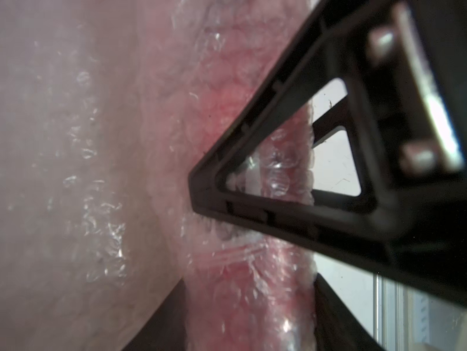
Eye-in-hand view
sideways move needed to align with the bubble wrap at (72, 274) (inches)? Looks like 2.9 inches to the left.
